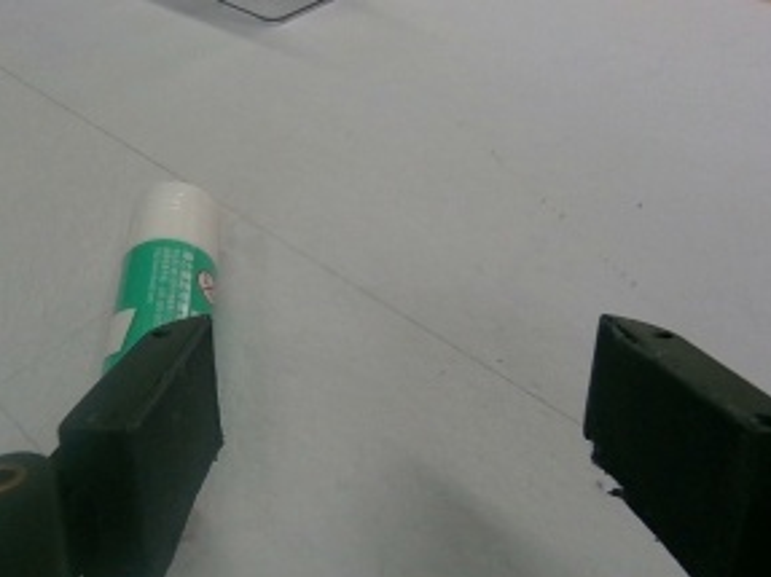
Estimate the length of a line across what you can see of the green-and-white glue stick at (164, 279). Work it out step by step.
True size ≈ 2.2 cm
Edge pixels: (124, 272), (211, 289)
Size in the image = √((211 − 124)² + (289 − 272)²) = 89 px
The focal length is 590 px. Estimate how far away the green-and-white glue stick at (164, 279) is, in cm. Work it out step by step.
Depth = focal length × true size / size in the image = 590 × 2.2 / 89 = 14.6 cm
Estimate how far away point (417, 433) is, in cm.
14.8
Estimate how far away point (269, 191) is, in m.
0.209
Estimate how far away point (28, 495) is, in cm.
6.2
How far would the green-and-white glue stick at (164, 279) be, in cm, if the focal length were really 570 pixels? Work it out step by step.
Depth = focal length × true size / size in the image = 570 × 2.2 / 89 = 14.1 cm
